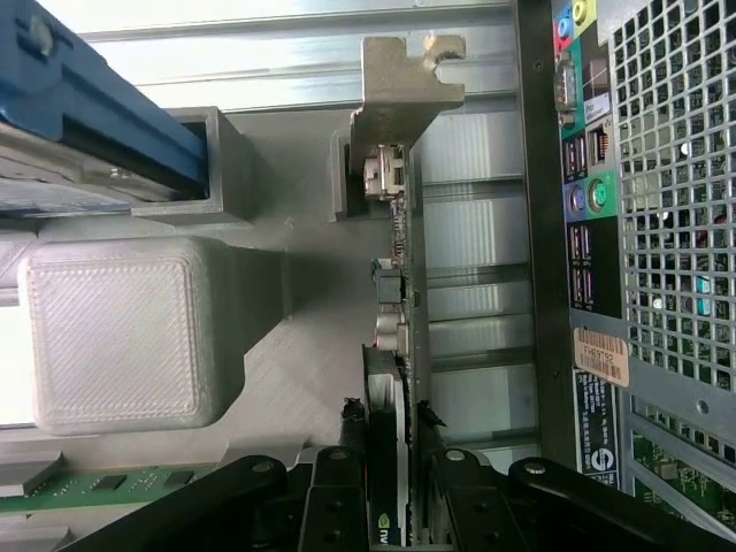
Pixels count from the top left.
So is the gpu at (397, 289) further from the camera than 7 cm, would you say? Yes
Please tell me the depth of the surface at (214, 449) as seen from the camera. Use centimeters. About 20.6 cm
Does the surface at (549, 175) appear closer to the camera than the surface at (69, 298) in this picture? No
I want to know how far the gpu at (397, 289) is from the surface at (642, 478). Use centimeters. About 14.2 cm
How far is it from the surface at (551, 416) over to the surface at (549, 175), in centimeters? About 10.8 cm
The surface at (519, 198) is how far from the camera, in centimeters? About 21.1 cm
Work out how far the surface at (214, 449) is from the surface at (519, 198). Use centimeters. About 18.2 cm
Distance from the surface at (415, 116) to the surface at (69, 298), in centimeters? About 7.2 cm
